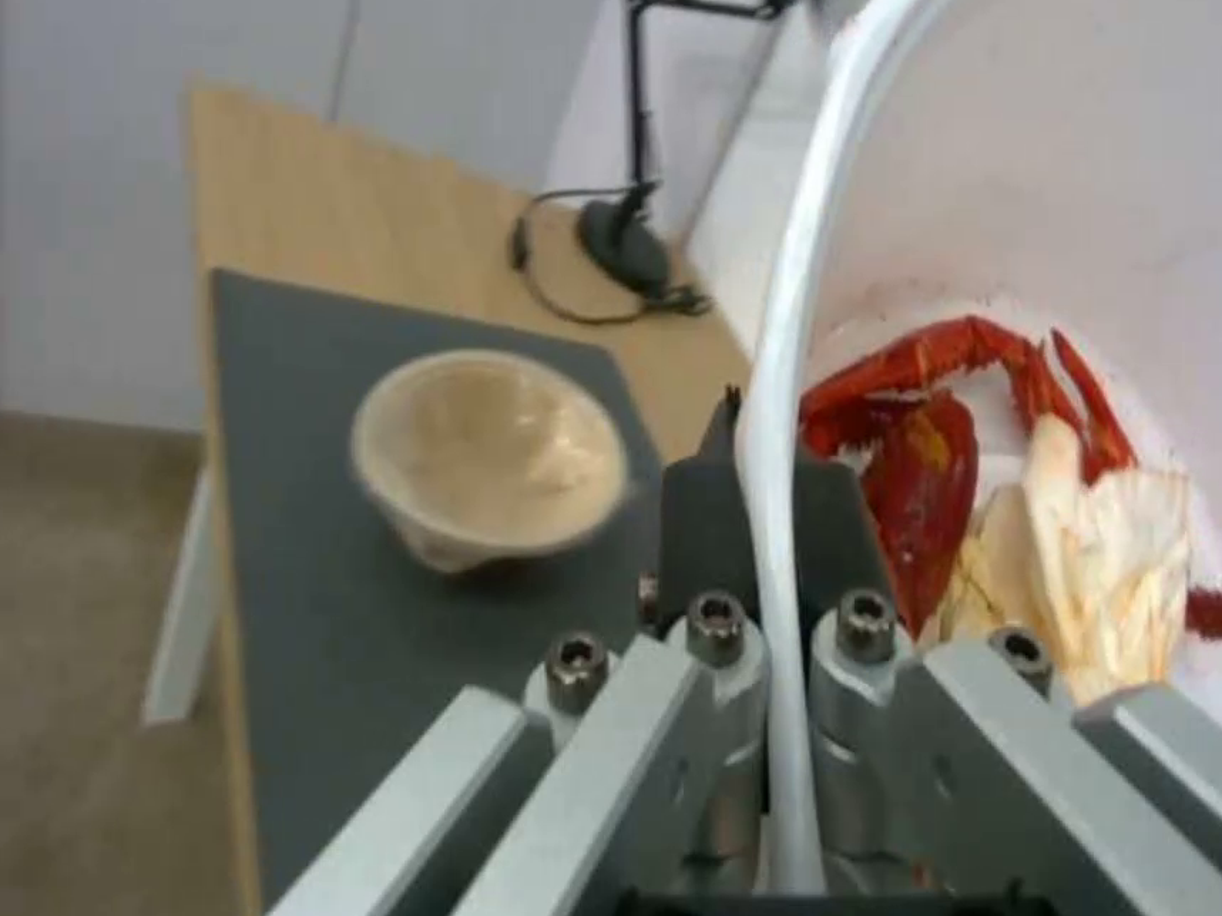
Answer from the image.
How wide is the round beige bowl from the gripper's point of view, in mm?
150
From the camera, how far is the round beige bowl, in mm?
567
